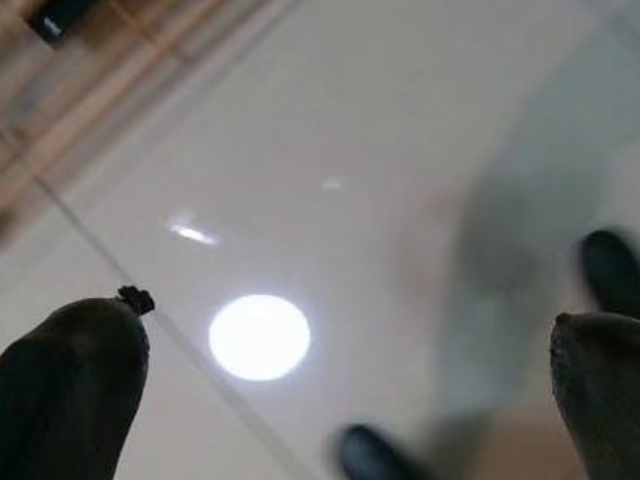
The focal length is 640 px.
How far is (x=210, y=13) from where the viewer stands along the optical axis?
701 millimetres

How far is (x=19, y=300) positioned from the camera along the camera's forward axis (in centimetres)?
70.0

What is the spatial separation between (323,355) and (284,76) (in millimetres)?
306

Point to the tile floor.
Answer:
(311, 173)

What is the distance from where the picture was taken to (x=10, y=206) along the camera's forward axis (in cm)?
69.4

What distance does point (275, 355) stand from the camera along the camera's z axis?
688 mm

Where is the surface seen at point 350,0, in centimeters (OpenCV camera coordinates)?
(3.3, -26.0, 70.5)

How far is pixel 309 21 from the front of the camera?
703 mm

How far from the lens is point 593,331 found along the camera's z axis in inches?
3.56

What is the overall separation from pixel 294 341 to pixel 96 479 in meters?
0.617

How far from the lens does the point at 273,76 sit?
0.701m

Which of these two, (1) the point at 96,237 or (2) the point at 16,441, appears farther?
(1) the point at 96,237

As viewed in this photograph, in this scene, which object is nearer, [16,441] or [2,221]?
[16,441]

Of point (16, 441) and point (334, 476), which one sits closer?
point (16, 441)

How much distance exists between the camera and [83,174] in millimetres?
703

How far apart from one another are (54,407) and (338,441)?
0.647 meters

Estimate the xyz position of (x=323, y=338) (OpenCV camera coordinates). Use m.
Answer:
(0.004, 0.107, 0.688)

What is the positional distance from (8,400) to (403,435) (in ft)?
2.142
